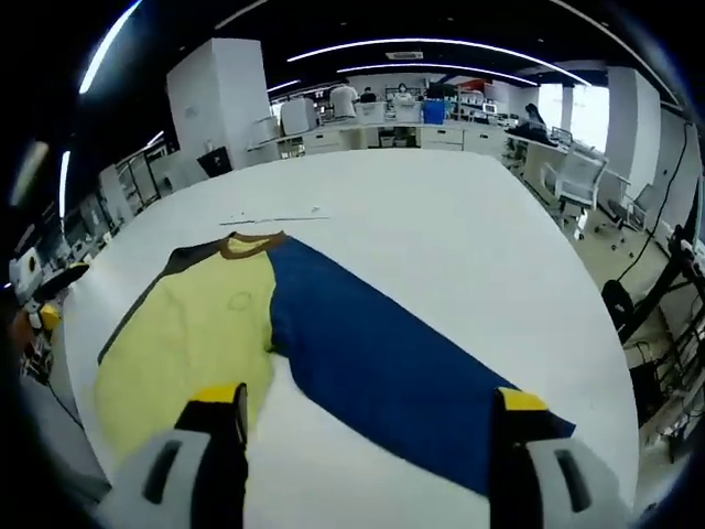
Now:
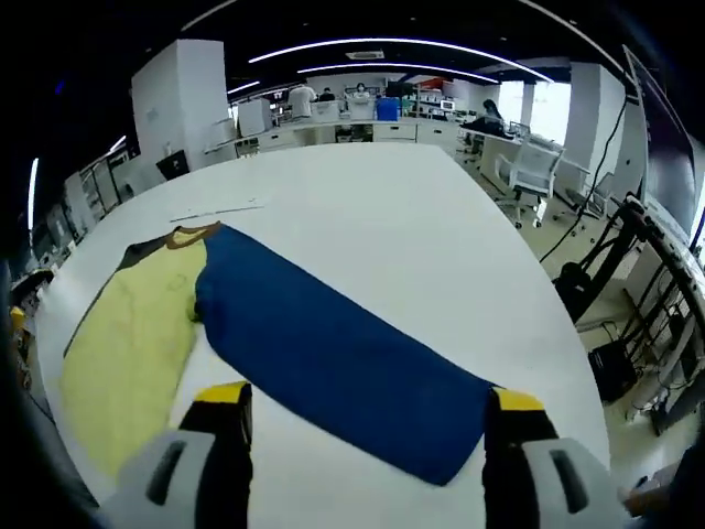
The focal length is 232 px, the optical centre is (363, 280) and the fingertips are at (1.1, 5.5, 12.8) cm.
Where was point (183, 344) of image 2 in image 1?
[260, 378]
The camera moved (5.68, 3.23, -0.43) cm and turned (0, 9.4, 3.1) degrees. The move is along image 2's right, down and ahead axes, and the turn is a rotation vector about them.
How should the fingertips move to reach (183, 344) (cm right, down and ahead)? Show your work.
Match in image 1: (260, 378)
Lens distortion: significant, but it mostly cancels in the depth
Without the rotation = (260, 378) rotated by (0, -9.4, -3.1) degrees = (217, 394)
Disparity in y = 394 - 344 = 50 px
Pixels from centre = 394 - 280 = 114 px
Depth = (focal length * move down - pixels from centre * move ahead) / disparity = (232 * 3.23 - 114 * (-0.43)) / 50 = (749.36 - (-49.02)) / 50 = 798.38 / 50 = 16.0 cm
Right of the camera ~ -16.7 cm
Down from the camera ~ 5.9 cm
Offset = (right, down, depth) - fingertips = (-16.7, 5.9, 16.0) - (1.1, 5.5, 12.8) = (-17.8, 0.4, 3.2) cm
Would the fingertips close on that exact spot? no
